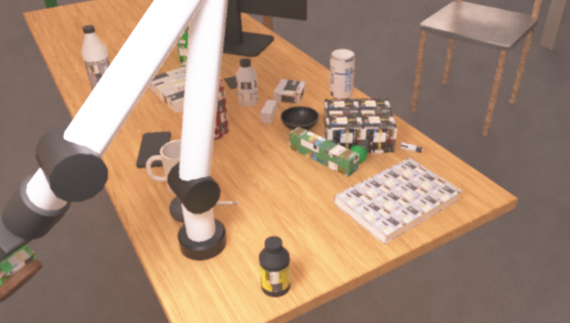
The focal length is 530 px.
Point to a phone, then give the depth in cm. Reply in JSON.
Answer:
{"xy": [151, 148], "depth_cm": 126.8}

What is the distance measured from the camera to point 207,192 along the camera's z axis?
2.955 ft

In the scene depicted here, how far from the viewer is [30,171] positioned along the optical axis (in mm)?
2363

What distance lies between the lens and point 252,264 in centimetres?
96.6

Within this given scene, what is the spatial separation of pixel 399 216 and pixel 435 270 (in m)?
0.890

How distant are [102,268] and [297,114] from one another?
98.7 cm

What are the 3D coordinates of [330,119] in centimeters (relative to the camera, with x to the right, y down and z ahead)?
(10.8, -10.0, 123.7)

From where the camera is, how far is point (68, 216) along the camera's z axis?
2.113 m

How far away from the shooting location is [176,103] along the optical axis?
140.6 cm

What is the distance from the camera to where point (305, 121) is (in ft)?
4.442

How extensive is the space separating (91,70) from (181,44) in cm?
29.6

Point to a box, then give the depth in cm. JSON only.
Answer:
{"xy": [324, 152], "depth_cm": 118.4}

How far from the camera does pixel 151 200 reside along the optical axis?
3.686ft

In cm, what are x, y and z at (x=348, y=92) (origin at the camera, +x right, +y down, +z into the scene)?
(17.5, -18.9, 144.2)

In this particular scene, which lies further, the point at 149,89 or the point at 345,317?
the point at 345,317

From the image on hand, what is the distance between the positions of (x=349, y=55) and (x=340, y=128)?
28.9 cm

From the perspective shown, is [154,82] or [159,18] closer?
[159,18]

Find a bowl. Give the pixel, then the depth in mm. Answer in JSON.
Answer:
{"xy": [299, 118], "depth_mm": 1364}

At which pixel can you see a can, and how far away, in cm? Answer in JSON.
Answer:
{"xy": [341, 73], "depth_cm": 140.3}

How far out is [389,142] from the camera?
1.221 metres
